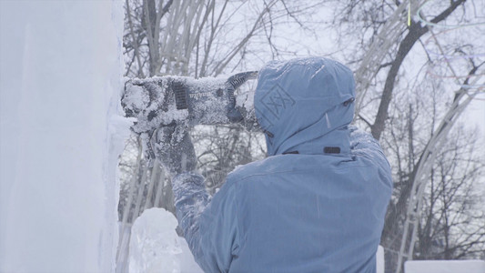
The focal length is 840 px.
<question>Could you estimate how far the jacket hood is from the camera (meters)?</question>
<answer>2.39</answer>
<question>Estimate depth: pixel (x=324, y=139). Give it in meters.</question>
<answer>2.41</answer>
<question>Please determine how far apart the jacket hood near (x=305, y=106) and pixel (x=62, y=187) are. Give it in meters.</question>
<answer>0.83</answer>
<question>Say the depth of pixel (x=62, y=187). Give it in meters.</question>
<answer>1.82</answer>
